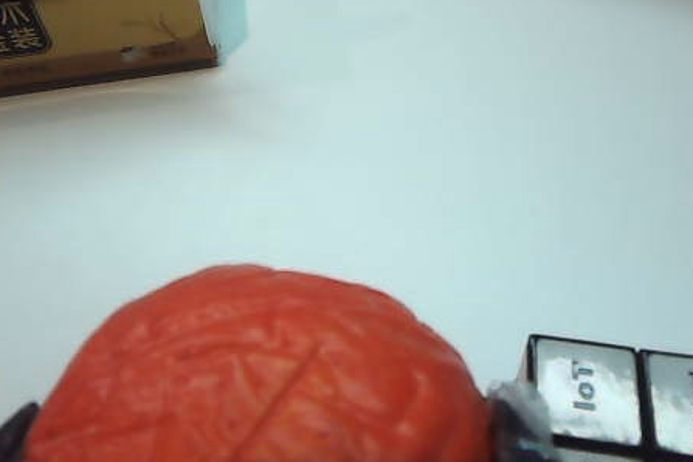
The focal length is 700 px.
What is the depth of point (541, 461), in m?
0.08
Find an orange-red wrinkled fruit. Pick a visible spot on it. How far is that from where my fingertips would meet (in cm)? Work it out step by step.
Where the fingertips would meet: at (273, 414), depth ≈ 9.6 cm
Orange-red wrinkled fruit: at (245, 389), depth ≈ 8.3 cm
Forward = object depth - fingertip depth = 8.3 - 9.6 = -1.3 cm
Right of the fingertips ≈ -0.2 cm
Down from the fingertips ≈ -0.8 cm
Straight-line distance = sqrt(forward^2 + right^2 + down^2) = sqrt((-1.3)^2 + (-0.2)^2 + (-0.8)^2) = 1.5 cm
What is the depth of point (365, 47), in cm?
26.8
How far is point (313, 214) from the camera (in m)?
0.22
